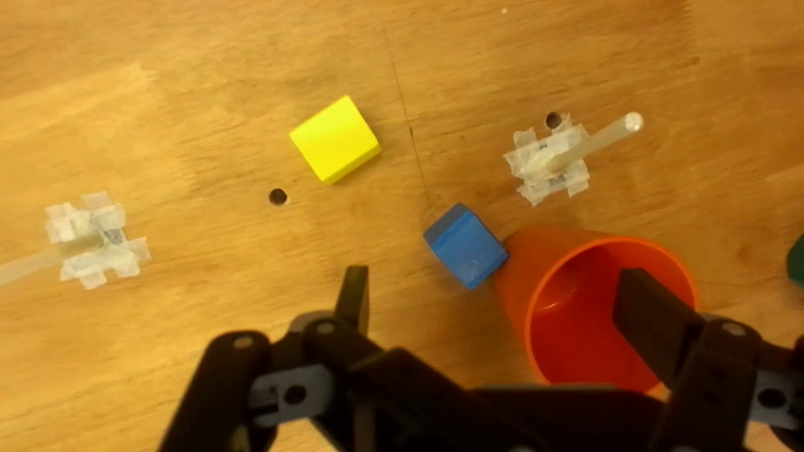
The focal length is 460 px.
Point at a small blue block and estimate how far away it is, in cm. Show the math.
Pixel: (465, 245)
Opposite edges: (440, 218), (490, 274)
Span in the image = √((490 - 440)² + (274 - 218)²) = 75 px
Real span ≈ 3.9 cm
Depth = focal length × real span / span in the image = 460 × 3.9 / 75 = 23.9 cm
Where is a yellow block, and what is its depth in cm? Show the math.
Pixel: (336, 142)
Opposite edges: (306, 160), (365, 122)
Span in the image = √((365 - 306)² + (160 - 122)²) = 70 px
Real span ≈ 3.3 cm
Depth = focal length × real span / span in the image = 460 × 3.3 / 70 = 21.7 cm
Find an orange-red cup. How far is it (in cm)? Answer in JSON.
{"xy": [585, 267], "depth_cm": 27.2}
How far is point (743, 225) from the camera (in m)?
0.283
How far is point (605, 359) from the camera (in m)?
0.224
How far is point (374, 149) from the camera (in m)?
0.231
